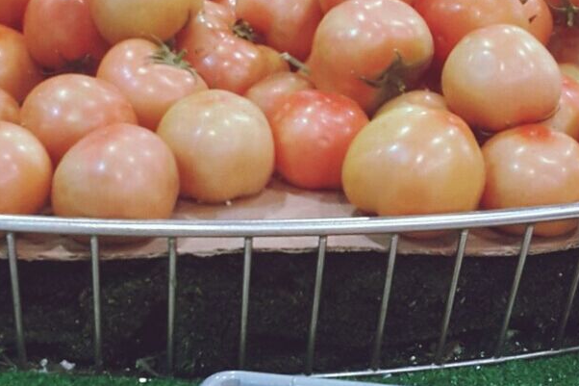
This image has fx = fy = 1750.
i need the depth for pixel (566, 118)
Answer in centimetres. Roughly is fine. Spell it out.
one hundred twenty-three centimetres
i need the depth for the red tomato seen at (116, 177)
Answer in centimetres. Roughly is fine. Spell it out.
one hundred eleven centimetres
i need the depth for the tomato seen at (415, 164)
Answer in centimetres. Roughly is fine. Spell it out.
one hundred thirteen centimetres
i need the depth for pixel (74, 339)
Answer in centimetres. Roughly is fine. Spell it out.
one hundred twelve centimetres
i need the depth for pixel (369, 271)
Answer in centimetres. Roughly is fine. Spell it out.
one hundred twelve centimetres
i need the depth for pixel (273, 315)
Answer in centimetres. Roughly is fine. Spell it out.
one hundred twelve centimetres
